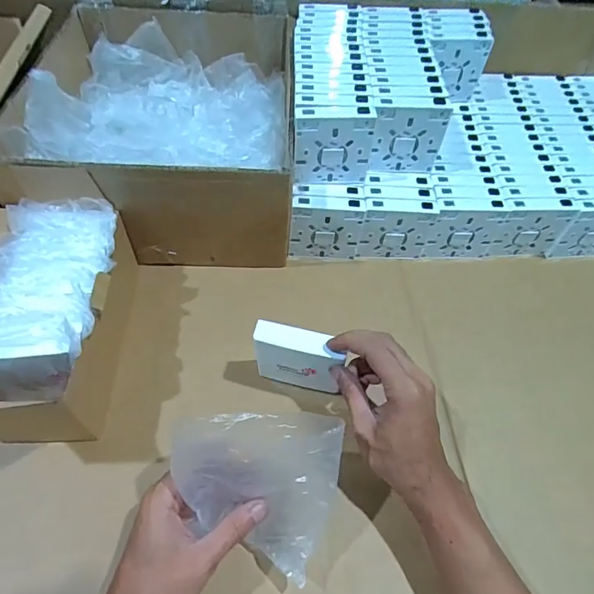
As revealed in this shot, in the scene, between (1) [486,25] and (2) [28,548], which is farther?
(1) [486,25]

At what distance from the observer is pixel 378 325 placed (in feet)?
1.708

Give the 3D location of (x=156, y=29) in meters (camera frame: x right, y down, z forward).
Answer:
(-0.194, -0.369, 0.602)

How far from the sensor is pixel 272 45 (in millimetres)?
635

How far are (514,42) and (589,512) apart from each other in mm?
658

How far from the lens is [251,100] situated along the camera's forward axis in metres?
0.618

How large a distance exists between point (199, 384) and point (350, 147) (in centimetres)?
30.5

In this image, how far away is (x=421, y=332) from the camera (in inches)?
20.54

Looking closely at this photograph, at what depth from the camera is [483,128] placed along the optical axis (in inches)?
23.75

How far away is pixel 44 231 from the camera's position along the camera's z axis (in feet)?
1.391

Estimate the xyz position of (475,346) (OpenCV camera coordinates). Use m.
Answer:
(0.213, 0.059, 0.519)

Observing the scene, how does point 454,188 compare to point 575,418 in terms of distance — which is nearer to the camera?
point 575,418

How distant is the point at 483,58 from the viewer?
0.580m

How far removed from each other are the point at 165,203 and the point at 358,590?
16.09 inches

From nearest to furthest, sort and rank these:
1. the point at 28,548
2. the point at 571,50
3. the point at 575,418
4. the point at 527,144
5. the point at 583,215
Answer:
the point at 28,548
the point at 575,418
the point at 583,215
the point at 527,144
the point at 571,50

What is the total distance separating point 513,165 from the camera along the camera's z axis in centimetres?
56.2

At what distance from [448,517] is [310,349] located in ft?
0.550

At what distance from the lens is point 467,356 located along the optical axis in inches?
20.09

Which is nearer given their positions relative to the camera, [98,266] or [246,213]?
[98,266]

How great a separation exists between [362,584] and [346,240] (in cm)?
35.8

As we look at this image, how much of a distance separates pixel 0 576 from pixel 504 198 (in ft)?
2.052

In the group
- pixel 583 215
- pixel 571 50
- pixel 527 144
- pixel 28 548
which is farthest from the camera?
pixel 571 50

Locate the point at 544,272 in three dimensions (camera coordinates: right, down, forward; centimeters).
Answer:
(32.0, -3.1, 56.3)
